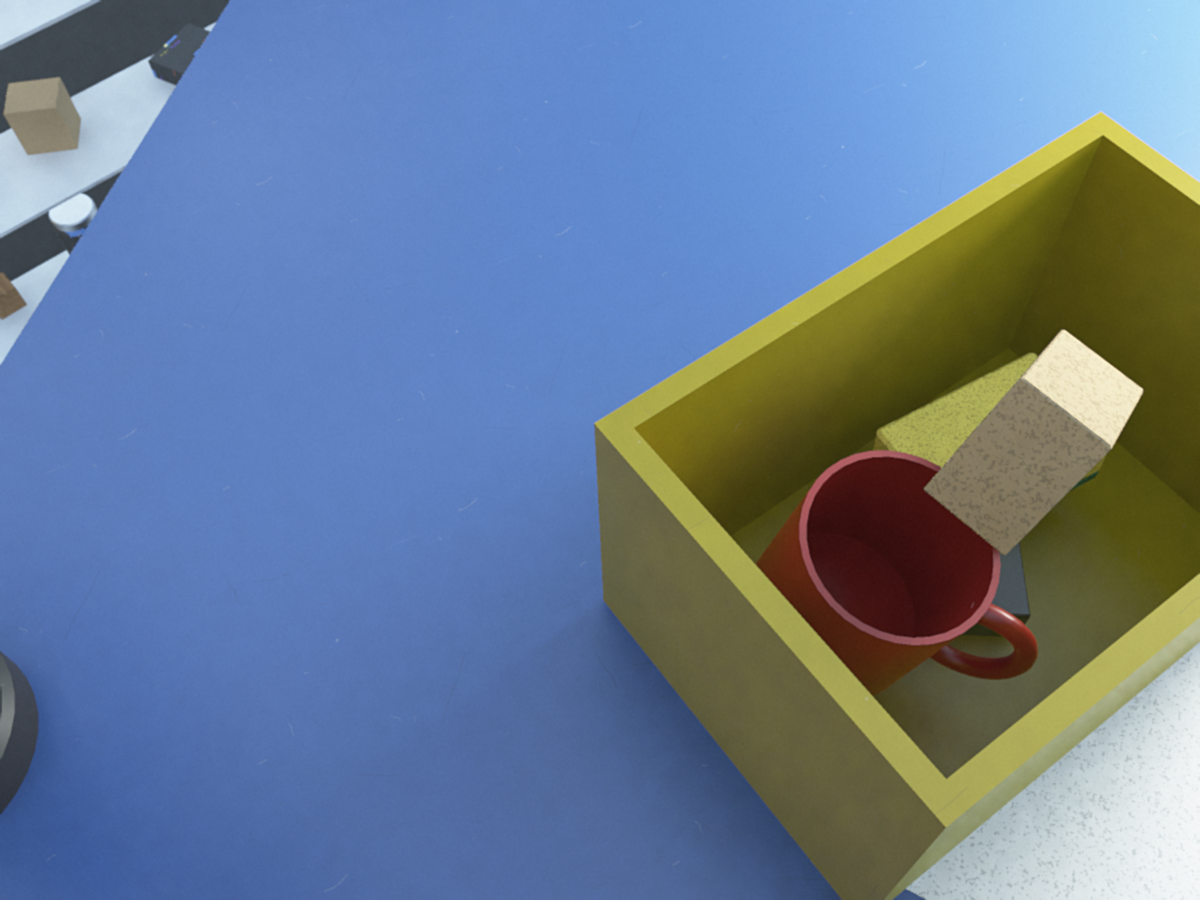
Q1. Order the box at pixel (1036, 442) and the mug at pixel (891, 573) by distance to the camera: which is closest?
A1. The box, it seems.

Q2. Say the depth of the spot at pixel (269, 845).
A2. Approximately 56.1 cm.

Q3. How far does the camera sit from the spot at pixel (741, 322)?
A3. About 72.1 cm.

